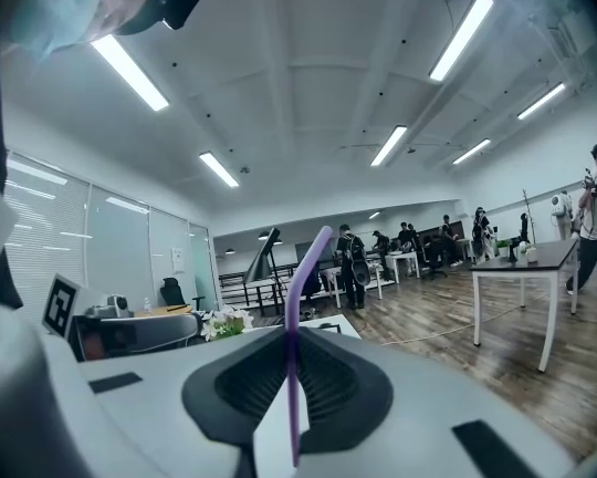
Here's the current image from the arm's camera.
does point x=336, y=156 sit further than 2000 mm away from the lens Yes
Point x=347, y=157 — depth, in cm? Depth: 432.7 cm.
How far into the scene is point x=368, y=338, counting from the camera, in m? 1.713 m, roughly.
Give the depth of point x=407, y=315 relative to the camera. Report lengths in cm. Its depth is about 200.0 cm.
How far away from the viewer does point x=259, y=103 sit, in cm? It's about 237.2 cm away.
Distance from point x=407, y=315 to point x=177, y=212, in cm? Looks like 450.3 cm.
